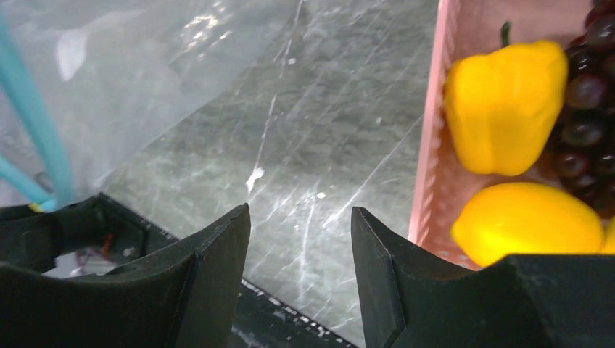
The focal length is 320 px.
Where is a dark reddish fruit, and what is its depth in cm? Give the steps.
Location: (588, 87)
Edges: (586, 74), (586, 109)
Span in pixels = 109 - 74 = 35 px
Real span ≈ 2.0 cm
Depth = focal length * real span / span in pixels = 320 * 2.0 / 35 = 18.3 cm
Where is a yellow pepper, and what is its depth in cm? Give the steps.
Location: (505, 86)
Edges: (471, 171), (524, 44)
Span in pixels = sqrt((524 - 471)^2 + (171 - 44)^2) = 138 px
Real span ≈ 8.7 cm
Depth = focal length * real span / span in pixels = 320 * 8.7 / 138 = 20.2 cm
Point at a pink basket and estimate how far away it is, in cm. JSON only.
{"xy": [547, 18], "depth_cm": 23.4}
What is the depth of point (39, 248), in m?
0.369
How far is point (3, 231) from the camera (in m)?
0.342
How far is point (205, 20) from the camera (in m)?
0.368
